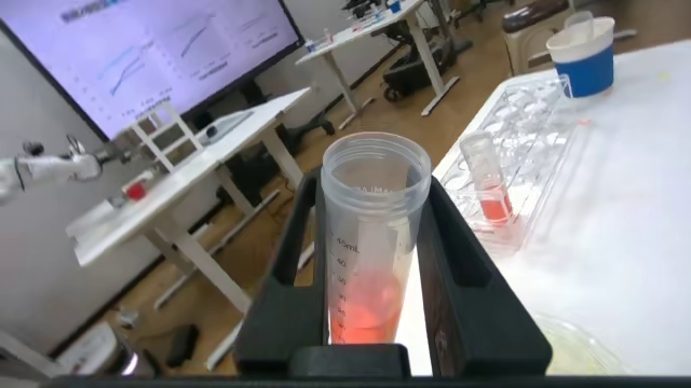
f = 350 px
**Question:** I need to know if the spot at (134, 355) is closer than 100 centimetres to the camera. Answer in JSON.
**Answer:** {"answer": false}

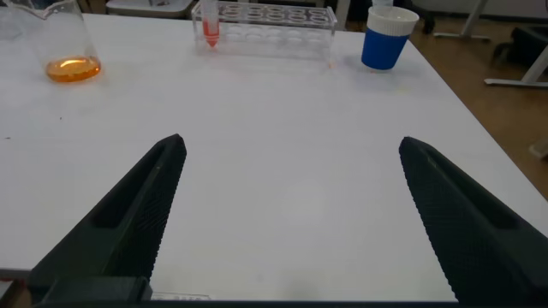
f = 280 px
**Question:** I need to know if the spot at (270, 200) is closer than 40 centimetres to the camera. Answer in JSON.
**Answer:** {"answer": true}

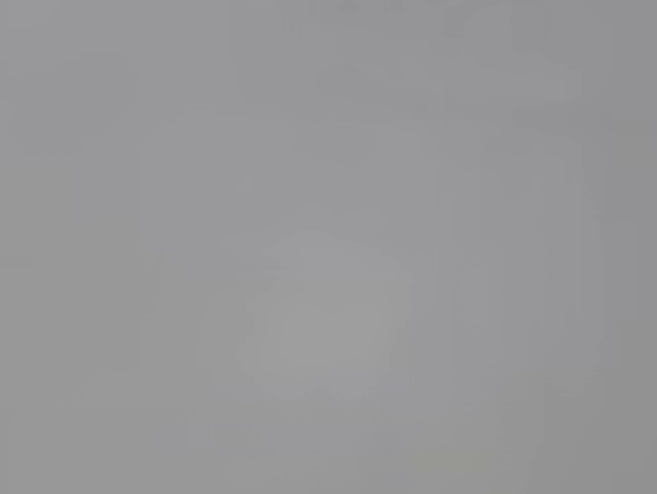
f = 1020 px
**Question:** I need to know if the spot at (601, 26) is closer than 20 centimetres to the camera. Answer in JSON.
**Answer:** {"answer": false}

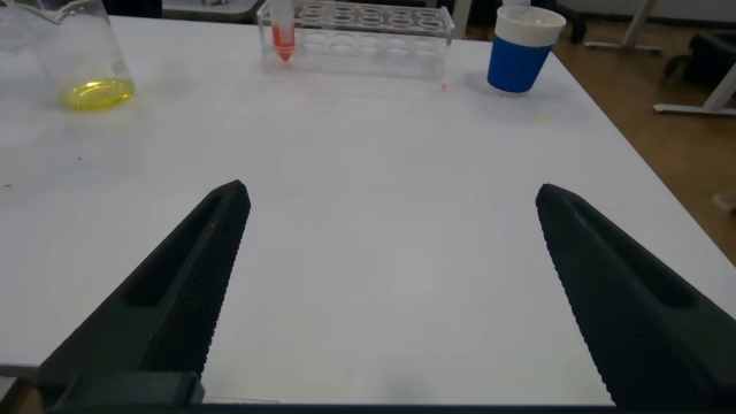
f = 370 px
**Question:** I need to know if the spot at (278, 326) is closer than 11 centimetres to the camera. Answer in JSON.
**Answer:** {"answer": false}

